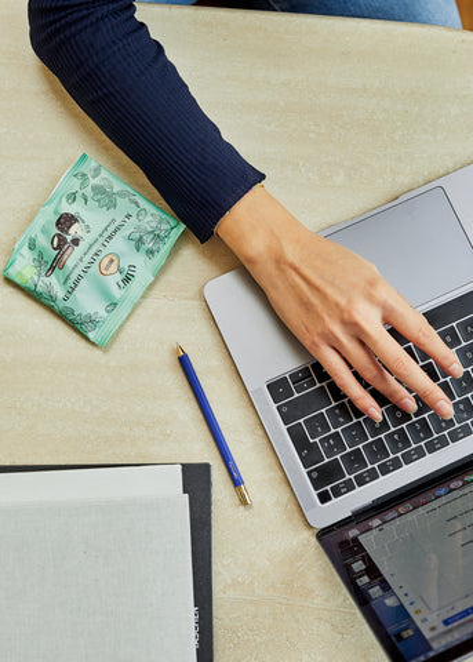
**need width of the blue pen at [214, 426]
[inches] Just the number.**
0.3

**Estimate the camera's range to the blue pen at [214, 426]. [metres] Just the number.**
0.753

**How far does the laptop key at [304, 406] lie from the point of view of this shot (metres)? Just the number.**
0.743

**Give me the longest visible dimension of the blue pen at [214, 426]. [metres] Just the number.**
0.136

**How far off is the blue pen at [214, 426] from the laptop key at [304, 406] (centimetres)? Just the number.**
7.2

